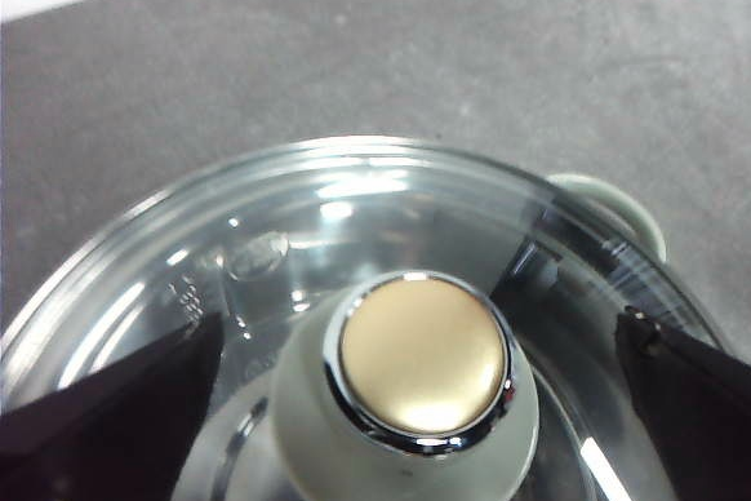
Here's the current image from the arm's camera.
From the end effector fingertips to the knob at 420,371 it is 1.5 centimeters.
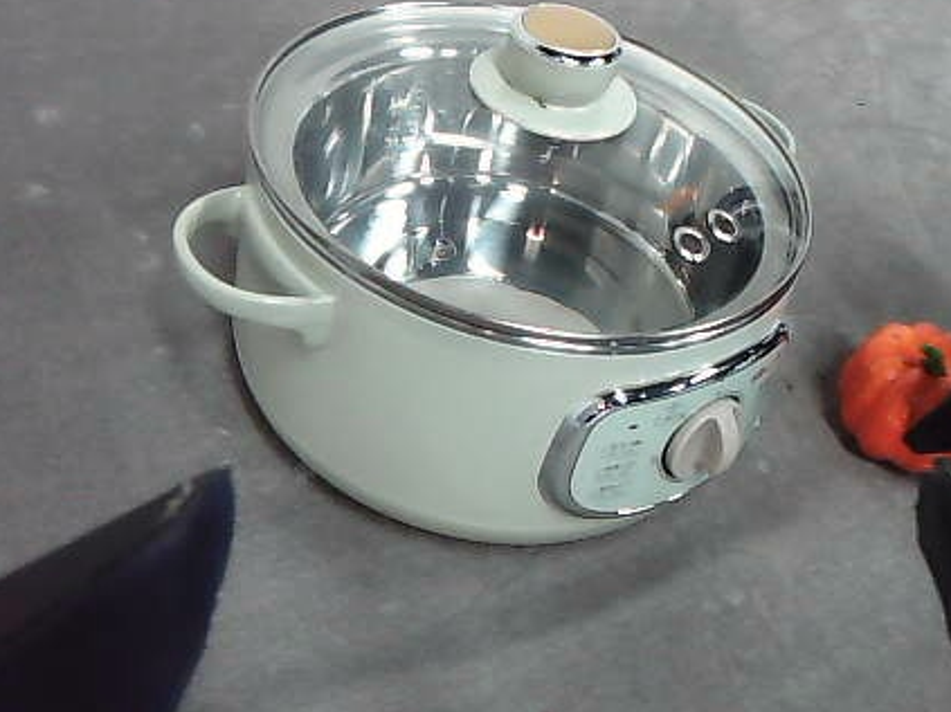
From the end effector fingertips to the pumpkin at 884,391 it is 40.9 centimeters.
